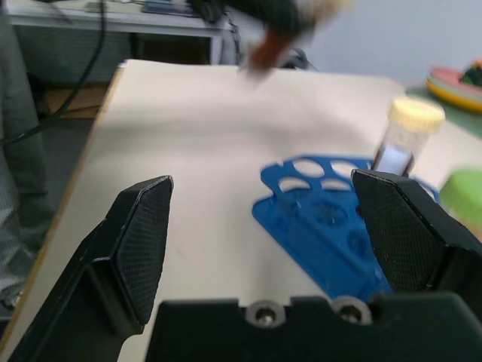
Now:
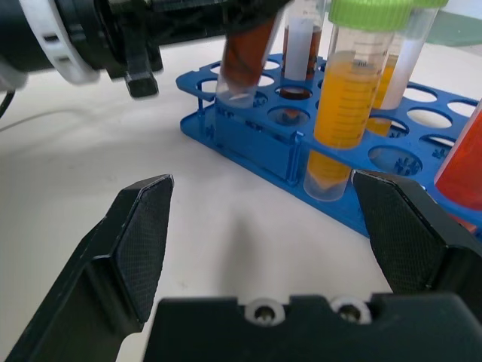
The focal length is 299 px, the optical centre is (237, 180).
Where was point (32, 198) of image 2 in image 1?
hidden
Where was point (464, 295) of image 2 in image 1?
on the gripper
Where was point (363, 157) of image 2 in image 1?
hidden
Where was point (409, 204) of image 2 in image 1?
on the gripper
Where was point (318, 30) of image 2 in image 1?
[414, 158]
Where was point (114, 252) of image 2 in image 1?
on the gripper
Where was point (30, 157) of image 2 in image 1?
hidden
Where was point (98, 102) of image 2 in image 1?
[184, 163]
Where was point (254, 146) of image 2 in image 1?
[329, 266]
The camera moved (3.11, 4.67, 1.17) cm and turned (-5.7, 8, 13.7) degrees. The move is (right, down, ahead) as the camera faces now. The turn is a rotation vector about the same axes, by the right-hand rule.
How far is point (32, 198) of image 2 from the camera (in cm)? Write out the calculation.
Match in image 1: hidden, so can't triangulate
Depth by eye ≈ 19.6 cm
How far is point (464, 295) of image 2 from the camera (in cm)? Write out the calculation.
Match in image 1: it moves with the camera, so can't triangulate
Depth by eye ≈ 6.2 cm
